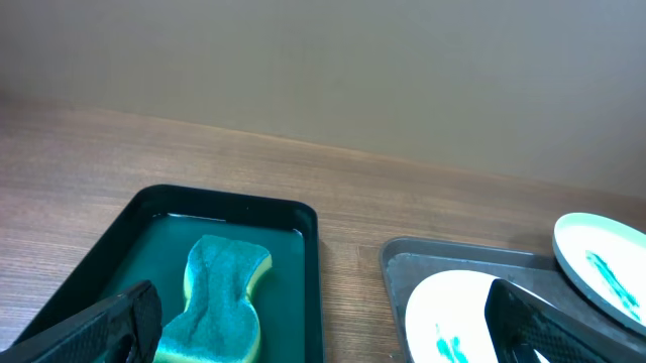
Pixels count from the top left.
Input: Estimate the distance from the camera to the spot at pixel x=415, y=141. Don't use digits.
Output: sixty-two centimetres
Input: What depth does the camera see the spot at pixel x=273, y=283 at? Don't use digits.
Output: thirty-one centimetres
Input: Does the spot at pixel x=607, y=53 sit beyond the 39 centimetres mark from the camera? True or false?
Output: true
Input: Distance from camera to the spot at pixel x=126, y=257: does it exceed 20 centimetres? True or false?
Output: true
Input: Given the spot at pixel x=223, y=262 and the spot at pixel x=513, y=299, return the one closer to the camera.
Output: the spot at pixel x=513, y=299
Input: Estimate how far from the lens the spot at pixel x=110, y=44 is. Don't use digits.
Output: fifty-two centimetres
